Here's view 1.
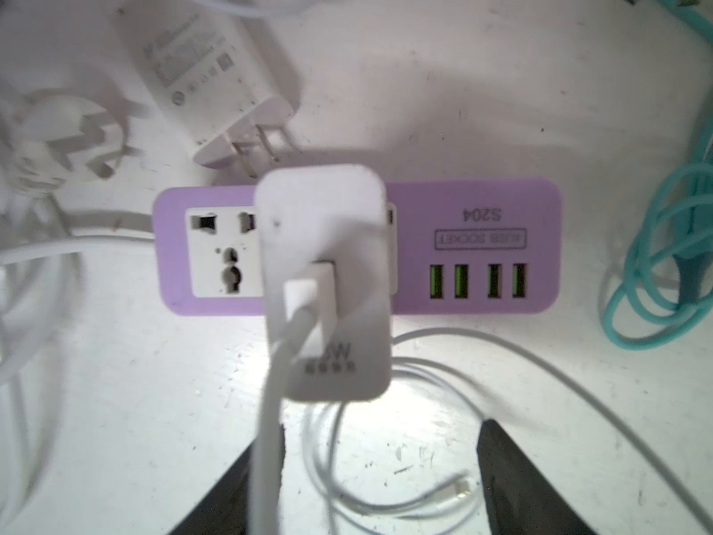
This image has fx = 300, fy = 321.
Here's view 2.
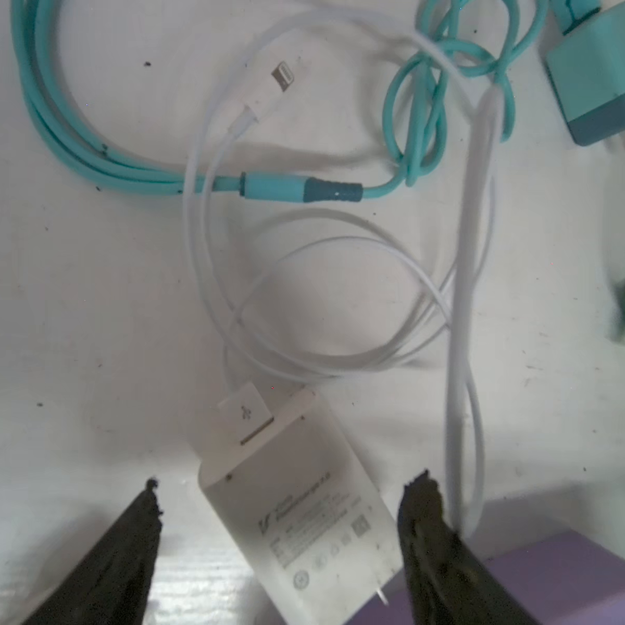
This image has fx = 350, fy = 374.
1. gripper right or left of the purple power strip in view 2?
left
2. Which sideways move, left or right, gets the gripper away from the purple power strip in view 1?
left
